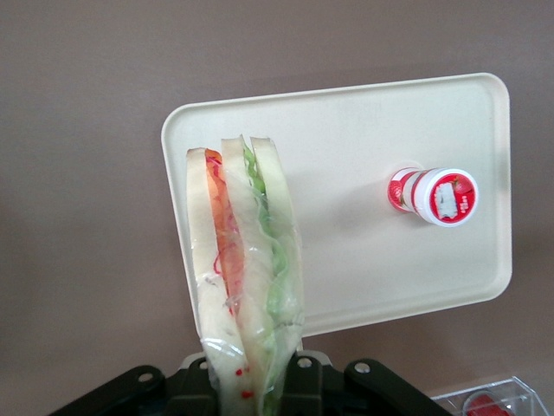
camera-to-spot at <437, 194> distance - 294 millimetres
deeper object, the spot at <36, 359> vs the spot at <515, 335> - the spot at <515, 335>
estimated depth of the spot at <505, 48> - 370 millimetres
